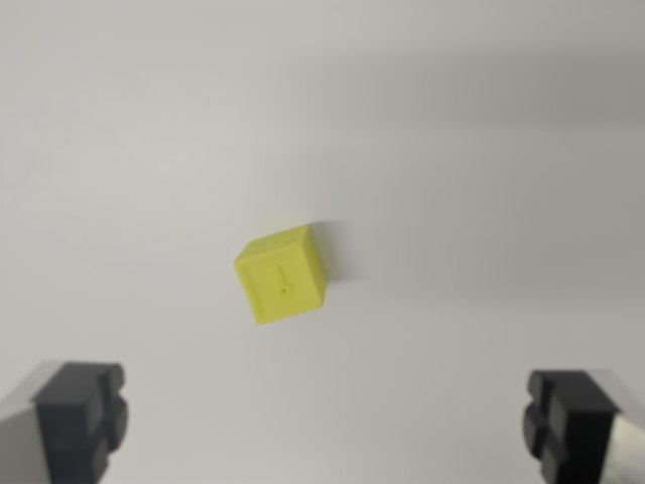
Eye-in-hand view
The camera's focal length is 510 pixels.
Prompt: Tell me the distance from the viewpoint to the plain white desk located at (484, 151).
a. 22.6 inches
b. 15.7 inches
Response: b

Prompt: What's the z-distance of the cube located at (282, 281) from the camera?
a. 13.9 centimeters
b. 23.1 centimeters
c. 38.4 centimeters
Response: c

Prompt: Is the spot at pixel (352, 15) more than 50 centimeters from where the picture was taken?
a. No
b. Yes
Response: a

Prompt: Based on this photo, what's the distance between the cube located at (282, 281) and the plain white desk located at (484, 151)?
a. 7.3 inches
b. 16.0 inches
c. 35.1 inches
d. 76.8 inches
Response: a

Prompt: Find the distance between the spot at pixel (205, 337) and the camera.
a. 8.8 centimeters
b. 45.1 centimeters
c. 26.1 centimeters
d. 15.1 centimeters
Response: b

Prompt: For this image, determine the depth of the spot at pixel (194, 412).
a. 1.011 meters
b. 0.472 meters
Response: b

